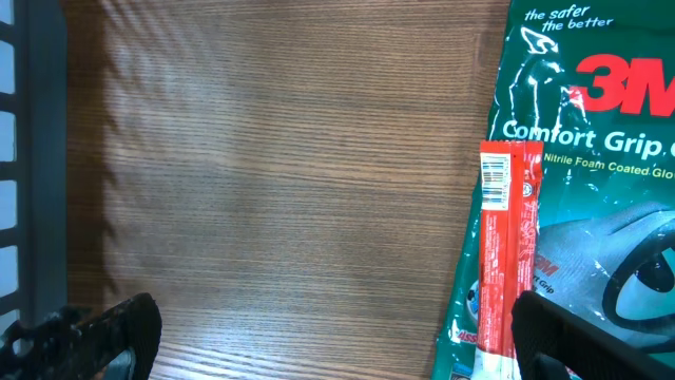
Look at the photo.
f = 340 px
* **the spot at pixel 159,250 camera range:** 233 mm
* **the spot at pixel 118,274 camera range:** 237 mm
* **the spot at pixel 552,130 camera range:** 187 mm
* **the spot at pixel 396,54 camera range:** 211 mm
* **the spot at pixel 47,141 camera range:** 216 mm
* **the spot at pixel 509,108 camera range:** 196 mm
